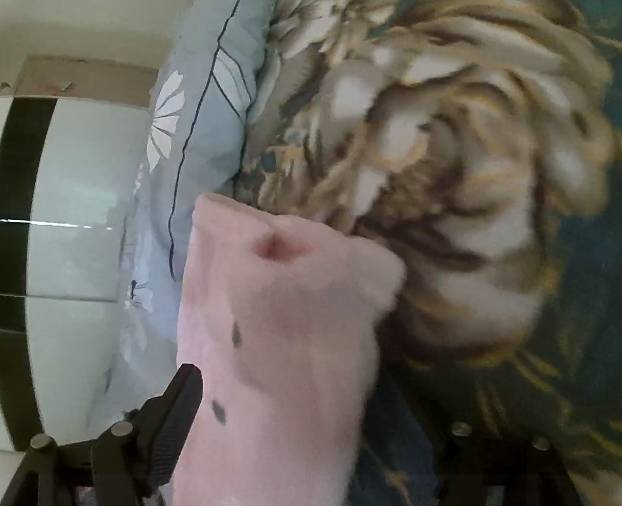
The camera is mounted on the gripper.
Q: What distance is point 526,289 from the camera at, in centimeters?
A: Around 7.8 centimeters.
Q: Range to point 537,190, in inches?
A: I'd say 3.0 inches.
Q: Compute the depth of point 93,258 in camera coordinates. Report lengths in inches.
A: Estimated at 49.5 inches.
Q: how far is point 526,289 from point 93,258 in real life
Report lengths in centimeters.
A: About 166.7 centimeters apart.
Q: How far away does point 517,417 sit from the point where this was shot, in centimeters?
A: 7.0 centimeters, roughly.
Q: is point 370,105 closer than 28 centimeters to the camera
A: Yep
